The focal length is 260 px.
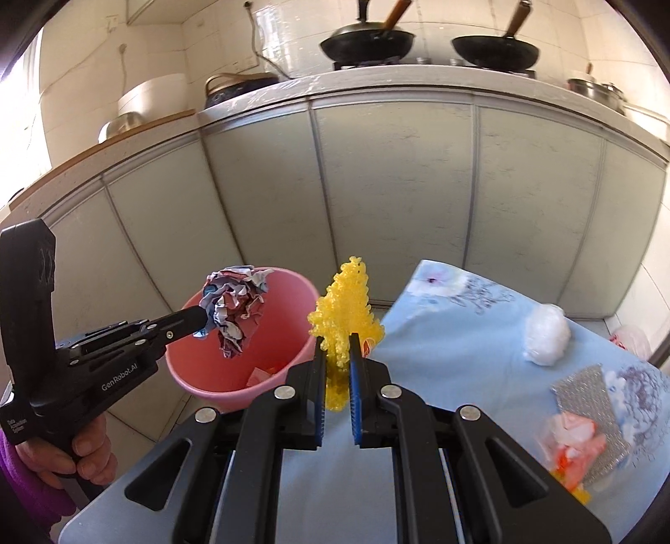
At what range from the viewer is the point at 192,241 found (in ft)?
2.282

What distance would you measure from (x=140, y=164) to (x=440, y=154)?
0.748 m

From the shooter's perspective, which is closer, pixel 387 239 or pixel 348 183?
pixel 348 183

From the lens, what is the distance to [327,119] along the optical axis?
54.8 cm

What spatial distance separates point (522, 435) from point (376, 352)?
17.4 cm

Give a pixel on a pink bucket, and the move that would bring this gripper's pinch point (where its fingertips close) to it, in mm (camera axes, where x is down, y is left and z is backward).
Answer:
(289, 305), offset (10, 76, -277)

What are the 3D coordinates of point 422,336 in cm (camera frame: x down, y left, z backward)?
(6.4, -9.2, -25.9)

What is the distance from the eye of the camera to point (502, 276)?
0.673 metres

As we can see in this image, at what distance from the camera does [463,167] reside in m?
0.528

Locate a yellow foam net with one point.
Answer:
(345, 309)

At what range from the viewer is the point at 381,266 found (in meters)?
0.792

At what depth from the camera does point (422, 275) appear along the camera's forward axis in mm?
340

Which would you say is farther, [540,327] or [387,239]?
[387,239]

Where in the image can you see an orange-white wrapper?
(573,439)

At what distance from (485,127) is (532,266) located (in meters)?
0.438

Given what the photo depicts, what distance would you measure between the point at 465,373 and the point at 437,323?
2.62 inches

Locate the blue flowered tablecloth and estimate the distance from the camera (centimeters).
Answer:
[452, 334], 25.4 centimeters

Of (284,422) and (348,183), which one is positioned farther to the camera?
(348,183)

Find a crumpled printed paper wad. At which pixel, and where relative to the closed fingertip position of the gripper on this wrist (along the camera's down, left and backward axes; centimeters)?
(236, 309), offset (-1.1, 7.8, -5.9)

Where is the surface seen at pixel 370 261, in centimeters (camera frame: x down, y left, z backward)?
(-4.6, -10.6, -79.2)

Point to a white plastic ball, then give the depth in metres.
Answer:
[544, 334], 0.186 metres

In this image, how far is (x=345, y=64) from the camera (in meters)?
0.629

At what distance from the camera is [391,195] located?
635 millimetres
